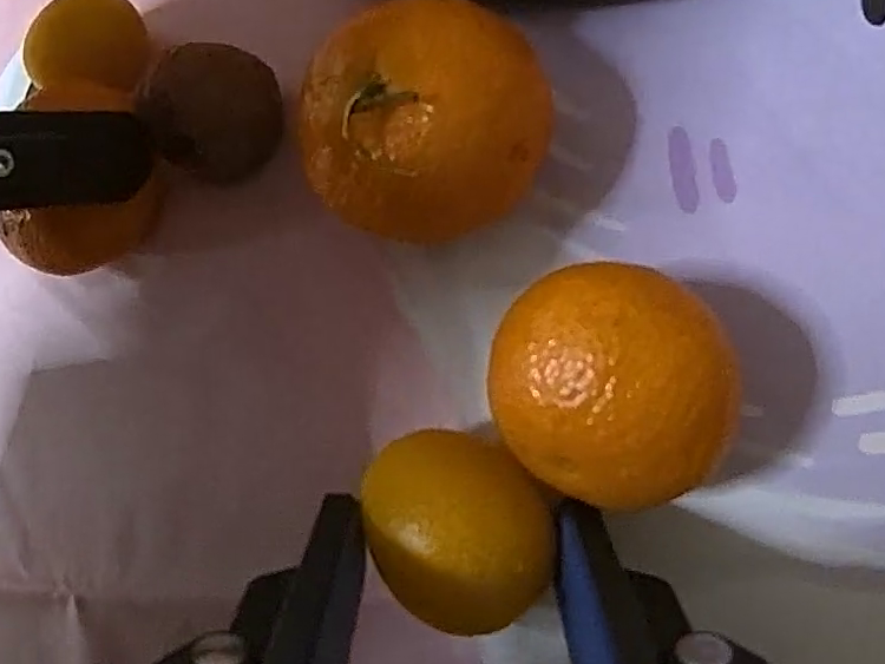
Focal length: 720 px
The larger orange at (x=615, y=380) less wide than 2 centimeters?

Nope

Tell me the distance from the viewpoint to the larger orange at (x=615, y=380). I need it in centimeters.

9.6 centimeters

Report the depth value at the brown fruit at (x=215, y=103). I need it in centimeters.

13.6 centimeters

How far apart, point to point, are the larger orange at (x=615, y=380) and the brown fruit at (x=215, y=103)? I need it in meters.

0.097 meters

